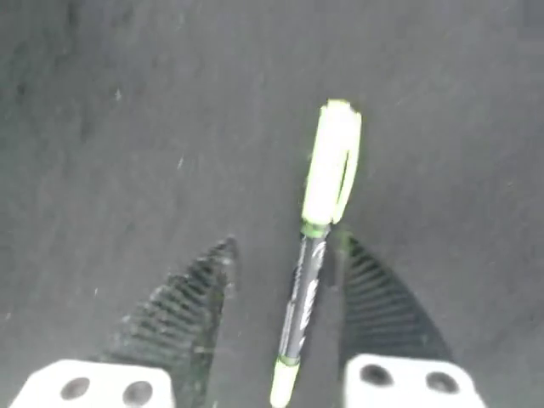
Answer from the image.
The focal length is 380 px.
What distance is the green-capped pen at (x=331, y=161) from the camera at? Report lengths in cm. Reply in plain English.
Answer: From where the picture was taken, the green-capped pen at (x=331, y=161) is about 14.4 cm away.
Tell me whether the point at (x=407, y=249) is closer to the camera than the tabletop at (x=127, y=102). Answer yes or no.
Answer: No.
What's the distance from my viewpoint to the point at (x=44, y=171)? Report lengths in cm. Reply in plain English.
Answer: Relative to the camera, the point at (x=44, y=171) sits at a depth of 14.9 cm.
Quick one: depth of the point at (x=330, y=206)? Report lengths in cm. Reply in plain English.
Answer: The camera is separated from the point at (x=330, y=206) by 15.1 cm.
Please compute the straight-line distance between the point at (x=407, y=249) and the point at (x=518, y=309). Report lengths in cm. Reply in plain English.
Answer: The distance separating the point at (x=407, y=249) and the point at (x=518, y=309) is roughly 6.5 cm.
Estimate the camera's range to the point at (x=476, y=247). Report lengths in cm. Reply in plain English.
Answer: The distance from the camera to the point at (x=476, y=247) is 16.7 cm.
